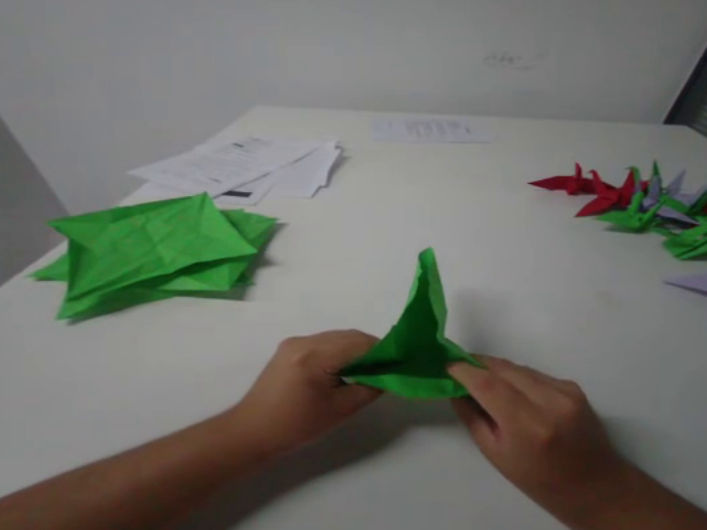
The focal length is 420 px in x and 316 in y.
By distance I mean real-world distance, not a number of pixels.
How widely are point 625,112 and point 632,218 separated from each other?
0.700 meters

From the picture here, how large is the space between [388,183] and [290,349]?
1.537 ft

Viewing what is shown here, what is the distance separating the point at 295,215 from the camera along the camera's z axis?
62.7 centimetres

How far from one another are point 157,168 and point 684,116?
1.248 meters

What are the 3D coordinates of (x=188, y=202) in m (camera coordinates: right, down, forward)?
(-0.230, -0.120, 0.608)

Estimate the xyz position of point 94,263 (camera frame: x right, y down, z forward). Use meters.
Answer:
(-0.291, -0.007, 0.517)

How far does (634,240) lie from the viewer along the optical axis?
0.547m

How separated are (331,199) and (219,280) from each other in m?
0.256

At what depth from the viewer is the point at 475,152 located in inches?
31.69

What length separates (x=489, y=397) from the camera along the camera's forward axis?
0.273m

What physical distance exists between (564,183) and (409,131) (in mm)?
394

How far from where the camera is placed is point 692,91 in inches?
35.44

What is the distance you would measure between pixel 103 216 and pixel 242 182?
0.732ft

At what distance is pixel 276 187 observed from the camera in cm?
70.0

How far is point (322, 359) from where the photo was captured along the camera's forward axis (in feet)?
1.033

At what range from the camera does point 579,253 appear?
538mm

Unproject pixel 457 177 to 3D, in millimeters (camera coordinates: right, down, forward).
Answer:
(186, -208, 713)

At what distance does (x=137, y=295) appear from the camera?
0.498m
